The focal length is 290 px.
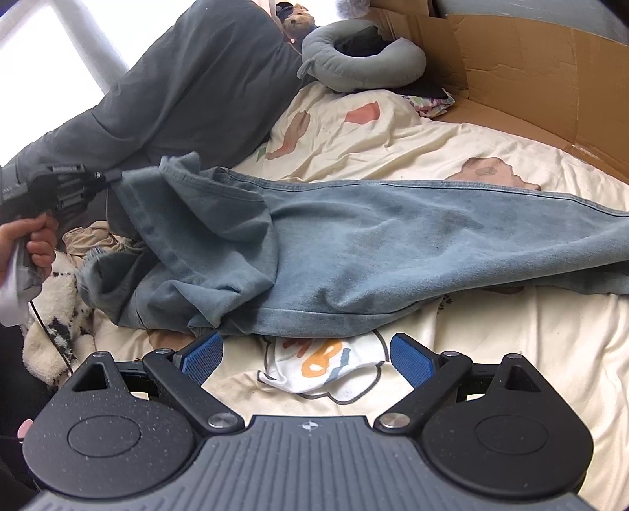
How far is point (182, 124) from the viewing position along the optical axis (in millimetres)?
614

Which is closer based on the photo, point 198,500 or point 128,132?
point 198,500

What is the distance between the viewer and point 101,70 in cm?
52.2

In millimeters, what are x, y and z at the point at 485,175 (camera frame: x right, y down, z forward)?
(244, -129, 343)

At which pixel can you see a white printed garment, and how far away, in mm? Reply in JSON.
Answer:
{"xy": [326, 370], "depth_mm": 276}

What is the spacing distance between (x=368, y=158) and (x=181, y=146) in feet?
1.530

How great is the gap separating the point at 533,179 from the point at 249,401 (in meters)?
0.451

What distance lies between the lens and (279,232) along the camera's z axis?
0.452 meters

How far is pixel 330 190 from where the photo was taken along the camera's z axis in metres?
0.452

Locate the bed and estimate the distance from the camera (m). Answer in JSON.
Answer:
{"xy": [524, 321], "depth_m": 0.218}

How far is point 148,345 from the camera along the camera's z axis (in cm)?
41.1

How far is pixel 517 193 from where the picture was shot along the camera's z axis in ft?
0.963

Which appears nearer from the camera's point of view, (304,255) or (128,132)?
(304,255)

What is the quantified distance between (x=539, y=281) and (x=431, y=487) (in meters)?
0.278

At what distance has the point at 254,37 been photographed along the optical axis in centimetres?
56.0

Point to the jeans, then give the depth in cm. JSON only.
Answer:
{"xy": [354, 244], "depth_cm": 36.1}

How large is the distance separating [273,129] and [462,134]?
1.491ft

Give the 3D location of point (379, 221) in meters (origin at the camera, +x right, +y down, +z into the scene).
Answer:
(0.091, -0.061, 0.373)

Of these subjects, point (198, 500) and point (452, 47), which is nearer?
point (198, 500)

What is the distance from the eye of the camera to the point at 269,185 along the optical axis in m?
0.520
